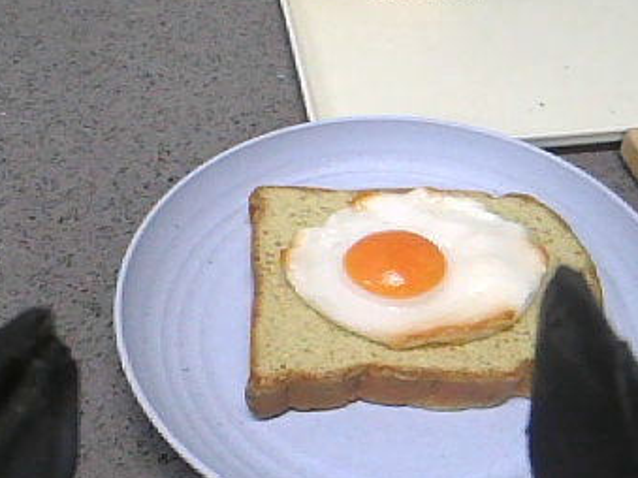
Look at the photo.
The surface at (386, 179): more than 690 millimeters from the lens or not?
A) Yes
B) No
B
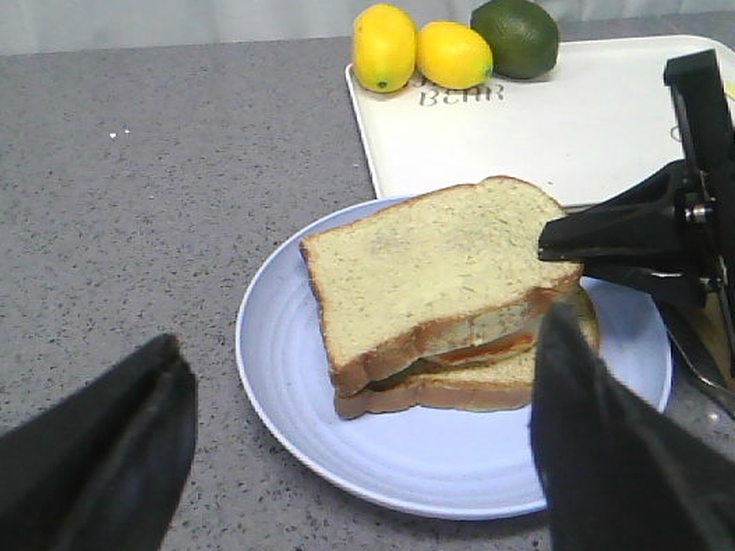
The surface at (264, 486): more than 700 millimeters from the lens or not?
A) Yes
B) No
B
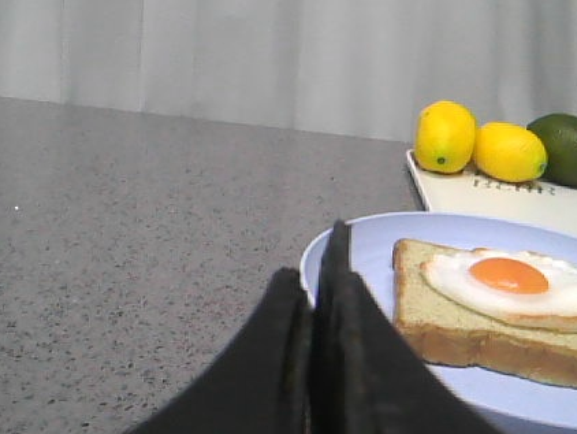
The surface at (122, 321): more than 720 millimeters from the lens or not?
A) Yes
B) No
B
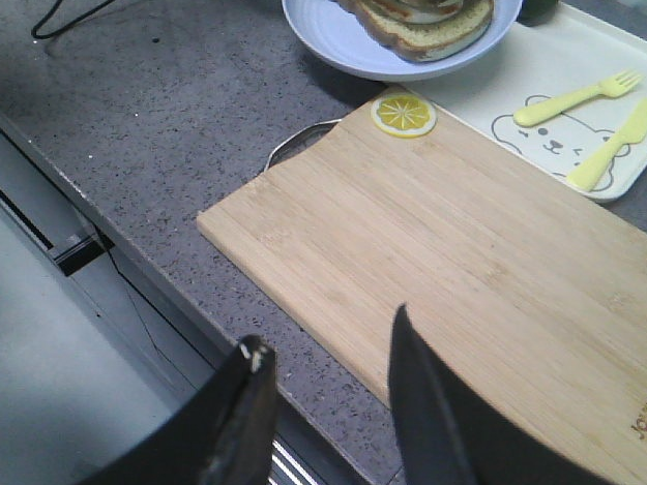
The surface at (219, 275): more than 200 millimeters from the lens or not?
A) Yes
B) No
A
